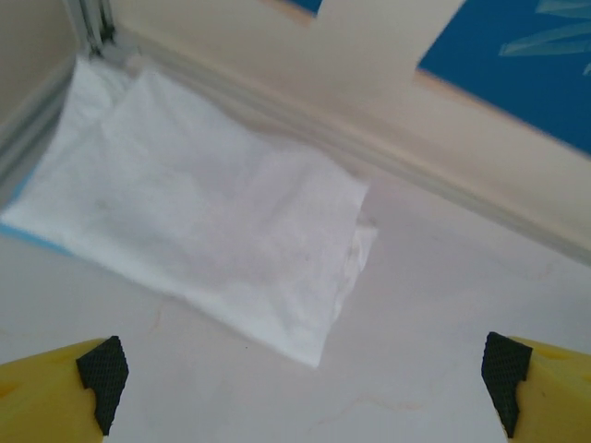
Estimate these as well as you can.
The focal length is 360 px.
**Question:** How far does the camera sit from point column 423, row 308? Use mm. Just the number.
**Answer:** 434

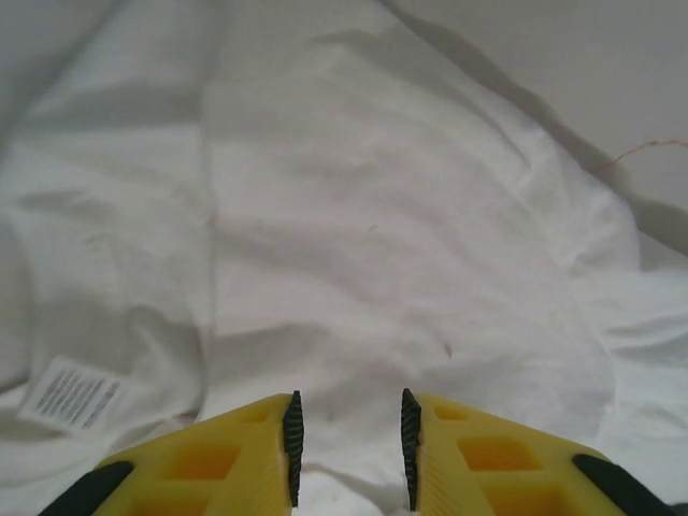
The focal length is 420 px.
**Question:** How far does the camera sit from point column 260, row 187? Use mm. Just the number.
**Answer:** 143

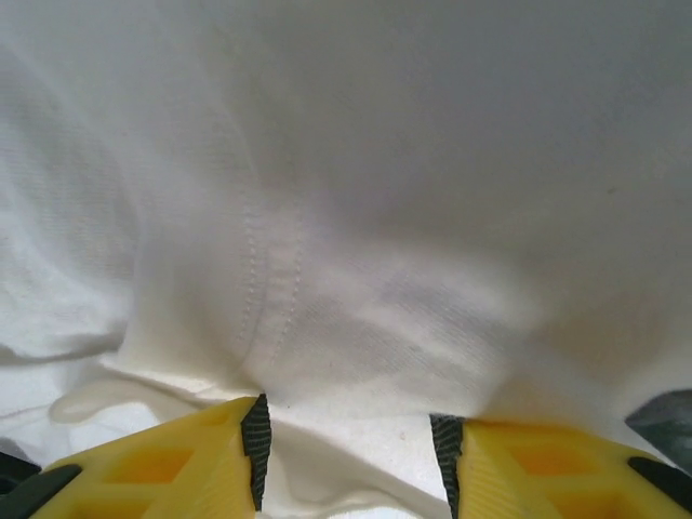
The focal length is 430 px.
**Question:** How far does the camera sit from point column 331, row 305? Use mm. Just the number.
**Answer:** 78

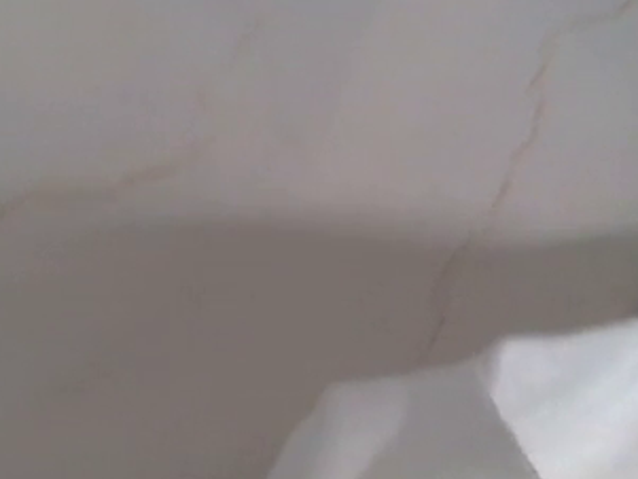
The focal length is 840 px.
**Question:** How far does the camera sit from point column 338, row 3? Use mm. Just the number.
**Answer:** 351

